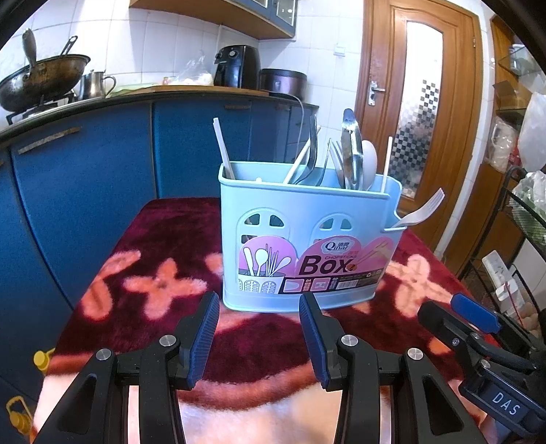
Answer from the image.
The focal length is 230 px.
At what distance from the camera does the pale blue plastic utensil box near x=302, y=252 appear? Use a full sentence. The distance between the lens and the pale blue plastic utensil box near x=302, y=252 is 7.6 inches.
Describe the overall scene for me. It's a kitchen seen over a table with a dark red and pale flowered cloth, with black gripper fingers coming in from the bottom. Behind the table are dark blue cabinets, white wall tiles and a wooden door with a glass panel. Shelves with plastic bags and other items run along the right side.
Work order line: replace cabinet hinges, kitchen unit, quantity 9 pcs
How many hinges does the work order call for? It calls for 9 hinges.
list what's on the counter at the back A wok-like pan, a metal pot or jug, a clear plastic bag and two dark appliances, one of them kettle-like.
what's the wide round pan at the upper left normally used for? Frying or stir-frying food.
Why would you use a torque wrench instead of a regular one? It lets you tighten a fastener to a set torque so you don't over- or under-tighten it.
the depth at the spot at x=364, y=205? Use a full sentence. In this image, the depth of the spot at x=364, y=205 is roughly 7.0 inches.
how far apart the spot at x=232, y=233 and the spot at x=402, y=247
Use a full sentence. The Euclidean distance from the spot at x=232, y=233 to the spot at x=402, y=247 measures 13.0 inches.
